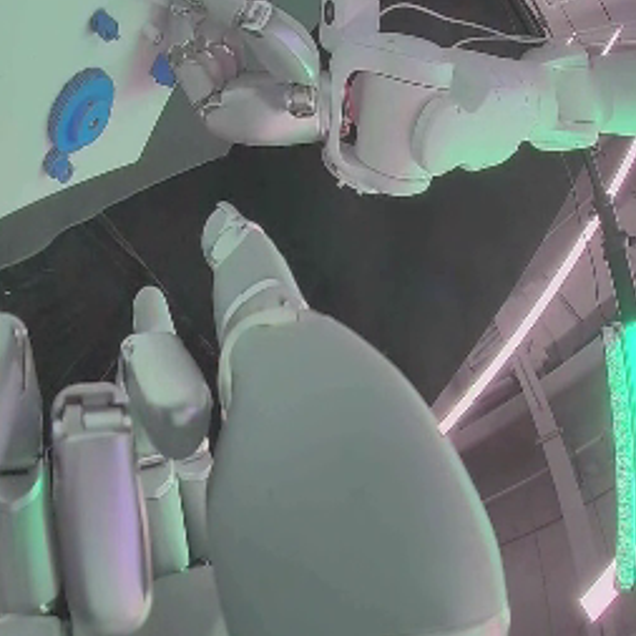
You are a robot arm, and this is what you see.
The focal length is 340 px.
I'd like the distance from the camera to pixel <519, 604>.
[A] 205 cm
[B] 332 cm
[C] 538 cm
[D] 873 cm
[A]
I'd like the distance from the camera to pixel <89, 139>.
[A] 22 cm
[B] 15 cm
[A]
I'd like the distance from the camera to pixel <511, 551>.
[A] 130 cm
[B] 230 cm
[B]
I'd like the distance from the camera to pixel <184, 154>.
[A] 53 cm
[B] 35 cm
[C] 15 cm
[D] 23 cm
[A]
I'd like the distance from the camera to pixel <74, 277>.
[A] 61 cm
[B] 29 cm
[C] 6 cm
[D] 13 cm
[A]
I'd like the distance from the camera to pixel <501, 395>.
[A] 58 cm
[B] 276 cm
[C] 126 cm
[D] 26 cm
[B]
Let me know the depth of pixel <69, 242>.
[A] 61 cm
[B] 183 cm
[C] 318 cm
[D] 105 cm
[A]
